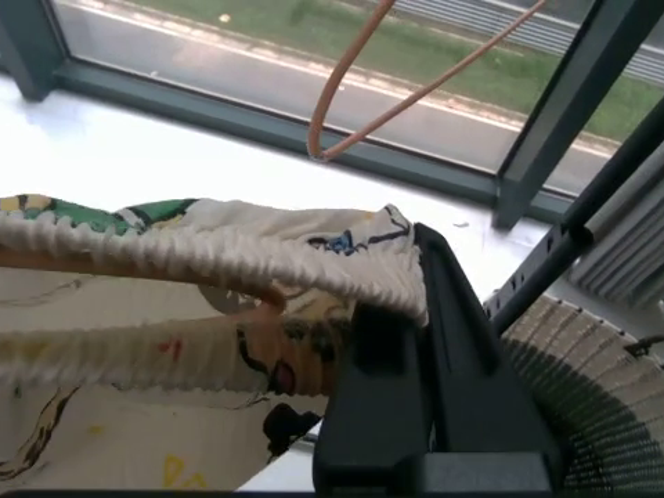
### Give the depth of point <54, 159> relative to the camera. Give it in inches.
49.5 inches

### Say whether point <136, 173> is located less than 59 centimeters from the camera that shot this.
no

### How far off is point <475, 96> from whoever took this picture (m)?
1.176 meters

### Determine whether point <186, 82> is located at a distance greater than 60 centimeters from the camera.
yes

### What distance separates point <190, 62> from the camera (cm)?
130.4 centimeters

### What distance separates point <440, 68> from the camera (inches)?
44.8 inches

